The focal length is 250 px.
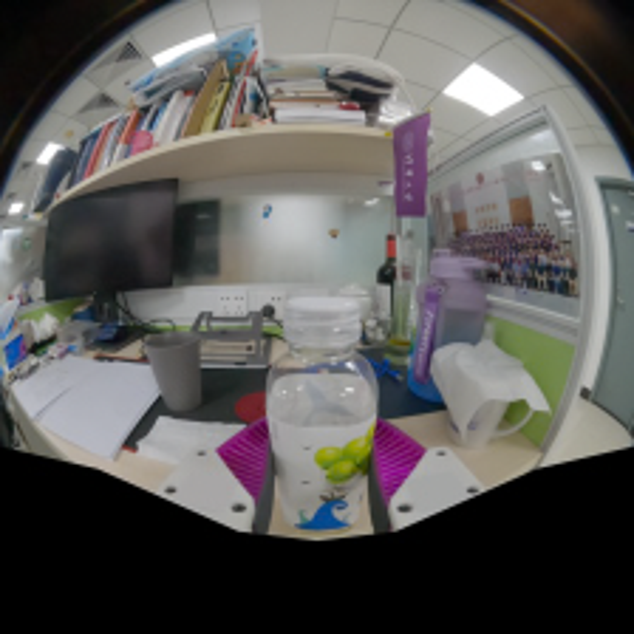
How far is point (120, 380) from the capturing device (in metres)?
0.338

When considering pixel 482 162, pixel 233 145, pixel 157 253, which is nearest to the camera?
pixel 482 162

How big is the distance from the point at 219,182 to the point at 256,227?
18.8 cm

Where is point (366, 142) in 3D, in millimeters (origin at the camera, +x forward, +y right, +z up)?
(430, 103, 373)

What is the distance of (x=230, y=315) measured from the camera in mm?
674

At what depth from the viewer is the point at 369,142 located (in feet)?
1.403

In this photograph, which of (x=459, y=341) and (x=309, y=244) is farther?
(x=309, y=244)

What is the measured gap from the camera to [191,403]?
0.300 meters

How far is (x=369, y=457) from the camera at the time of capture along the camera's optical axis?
10.5 cm

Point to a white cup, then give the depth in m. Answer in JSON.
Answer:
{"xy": [479, 425], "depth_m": 0.208}

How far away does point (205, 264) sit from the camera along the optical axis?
0.671 metres

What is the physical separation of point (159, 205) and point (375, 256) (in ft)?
2.135

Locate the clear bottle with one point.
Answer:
(324, 420)

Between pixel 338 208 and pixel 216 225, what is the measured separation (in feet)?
1.179

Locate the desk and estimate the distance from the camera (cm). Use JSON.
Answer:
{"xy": [145, 465], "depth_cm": 17.6}

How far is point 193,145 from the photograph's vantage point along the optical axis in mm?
380

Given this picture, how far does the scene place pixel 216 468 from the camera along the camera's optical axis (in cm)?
7.9

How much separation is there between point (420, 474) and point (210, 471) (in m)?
0.082

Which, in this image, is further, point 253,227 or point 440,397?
point 253,227

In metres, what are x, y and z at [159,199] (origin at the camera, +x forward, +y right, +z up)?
(0.533, -0.450, 0.329)
